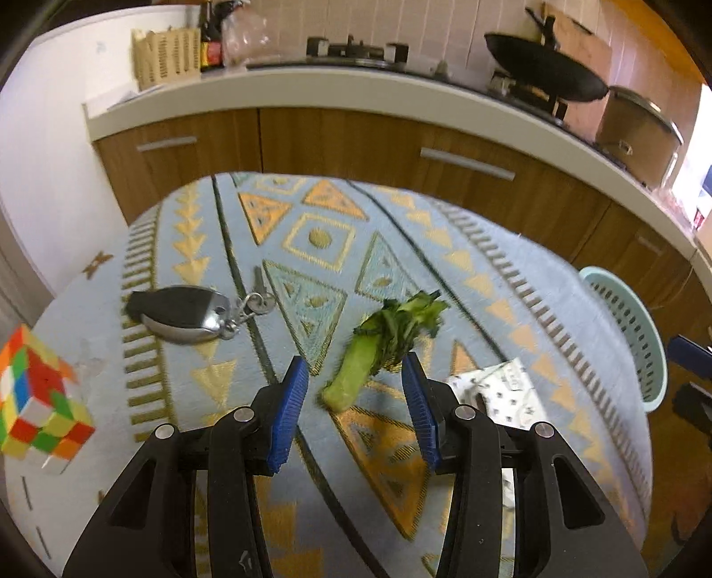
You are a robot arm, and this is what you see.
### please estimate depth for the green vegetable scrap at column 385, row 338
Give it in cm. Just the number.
14

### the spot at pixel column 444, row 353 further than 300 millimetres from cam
No

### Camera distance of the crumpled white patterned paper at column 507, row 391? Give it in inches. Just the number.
5

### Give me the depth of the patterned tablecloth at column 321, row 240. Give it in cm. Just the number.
19

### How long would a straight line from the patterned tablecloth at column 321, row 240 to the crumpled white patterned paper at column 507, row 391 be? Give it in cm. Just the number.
16

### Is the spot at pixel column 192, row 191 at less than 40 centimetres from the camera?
Yes

